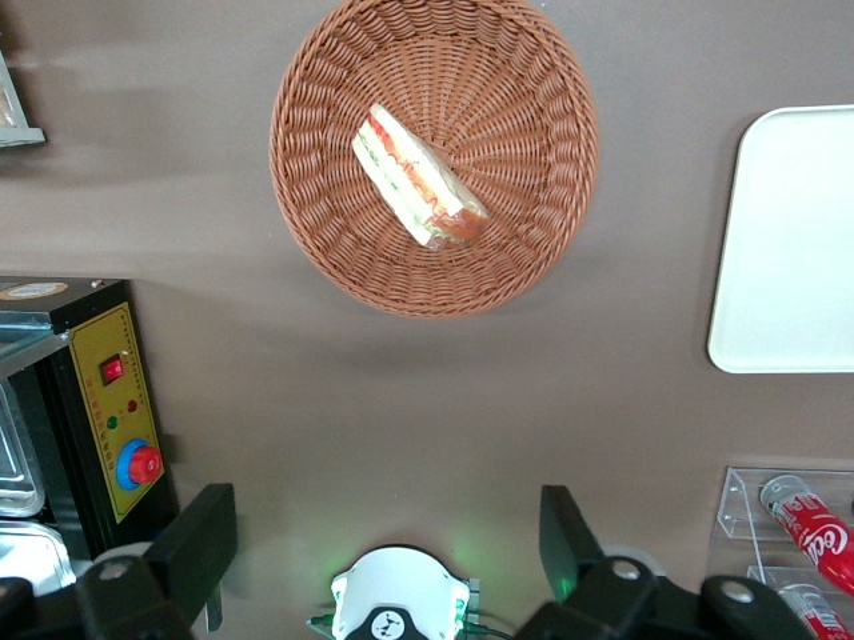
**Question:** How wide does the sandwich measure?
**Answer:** 2.2 in

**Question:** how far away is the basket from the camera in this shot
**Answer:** 19.6 in

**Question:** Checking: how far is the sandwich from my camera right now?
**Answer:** 16.8 in

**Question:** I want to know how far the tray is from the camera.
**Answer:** 20.2 in

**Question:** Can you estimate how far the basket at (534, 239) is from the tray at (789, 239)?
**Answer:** 10.2 in

